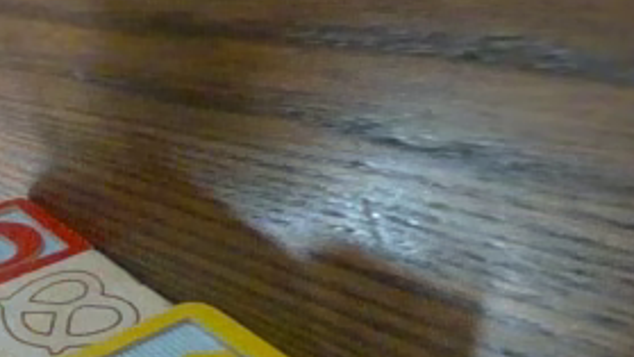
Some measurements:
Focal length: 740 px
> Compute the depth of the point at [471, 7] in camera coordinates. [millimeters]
63
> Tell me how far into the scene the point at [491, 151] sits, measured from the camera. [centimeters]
6.6
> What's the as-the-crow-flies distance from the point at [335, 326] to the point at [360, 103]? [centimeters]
2.9
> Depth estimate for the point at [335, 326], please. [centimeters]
9.0
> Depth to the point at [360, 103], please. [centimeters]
7.6
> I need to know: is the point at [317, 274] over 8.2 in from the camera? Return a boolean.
False
